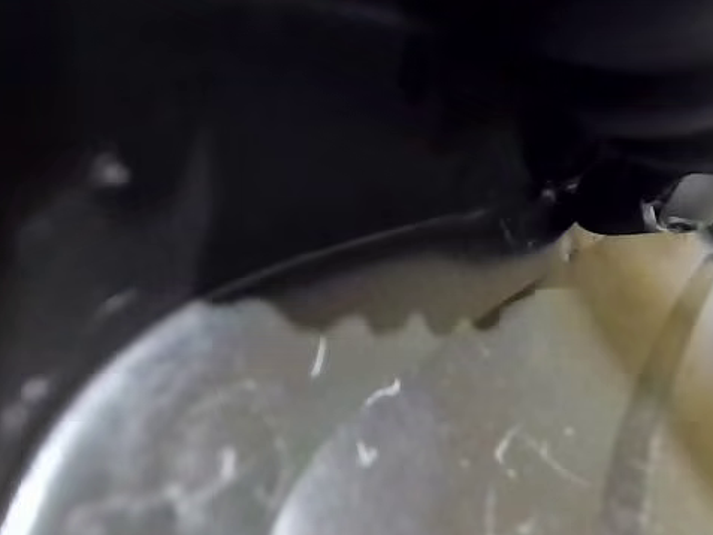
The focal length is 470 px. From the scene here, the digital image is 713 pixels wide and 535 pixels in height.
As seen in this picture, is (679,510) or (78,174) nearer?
(78,174)

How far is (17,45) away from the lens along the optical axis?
0.066m

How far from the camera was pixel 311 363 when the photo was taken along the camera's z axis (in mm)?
95

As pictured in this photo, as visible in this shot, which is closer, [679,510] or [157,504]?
[157,504]

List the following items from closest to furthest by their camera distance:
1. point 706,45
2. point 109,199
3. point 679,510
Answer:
point 706,45 < point 109,199 < point 679,510

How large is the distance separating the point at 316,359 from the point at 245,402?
0.051 ft

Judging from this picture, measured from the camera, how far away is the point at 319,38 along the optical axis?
0.263 feet

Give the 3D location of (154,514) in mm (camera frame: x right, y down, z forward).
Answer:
(-30, 38, 75)

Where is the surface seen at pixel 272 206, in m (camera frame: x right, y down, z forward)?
(-0.015, -0.011, 0.090)

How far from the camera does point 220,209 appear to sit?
0.285ft

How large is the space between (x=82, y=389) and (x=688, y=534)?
0.132m

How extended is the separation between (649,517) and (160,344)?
10.8 cm

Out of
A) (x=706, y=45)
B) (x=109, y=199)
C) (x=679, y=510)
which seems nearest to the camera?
(x=706, y=45)

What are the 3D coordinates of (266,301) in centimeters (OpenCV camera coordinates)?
(-1.8, 0.7, 9.7)

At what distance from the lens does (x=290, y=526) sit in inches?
3.13

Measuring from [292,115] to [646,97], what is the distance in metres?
0.058

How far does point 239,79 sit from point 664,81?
6.6 cm

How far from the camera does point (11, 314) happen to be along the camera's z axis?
7.3 centimetres

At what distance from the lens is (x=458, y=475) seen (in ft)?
0.296

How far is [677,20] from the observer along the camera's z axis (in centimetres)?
5.7

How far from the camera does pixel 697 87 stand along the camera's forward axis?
0.210 ft

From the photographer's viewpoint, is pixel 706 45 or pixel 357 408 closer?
pixel 706 45

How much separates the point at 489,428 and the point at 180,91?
8.6 cm
